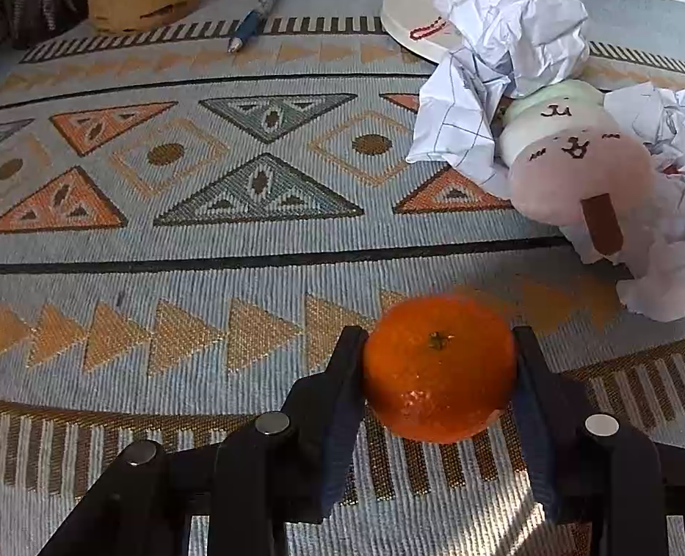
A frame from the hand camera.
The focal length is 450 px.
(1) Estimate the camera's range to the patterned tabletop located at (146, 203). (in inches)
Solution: 7.2
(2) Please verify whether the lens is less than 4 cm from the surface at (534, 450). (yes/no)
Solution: no
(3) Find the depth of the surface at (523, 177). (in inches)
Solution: 5.7
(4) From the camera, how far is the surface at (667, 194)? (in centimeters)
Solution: 13.5
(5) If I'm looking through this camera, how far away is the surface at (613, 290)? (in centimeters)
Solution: 16.2
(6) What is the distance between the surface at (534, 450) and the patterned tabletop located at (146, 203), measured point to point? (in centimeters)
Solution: 17.3
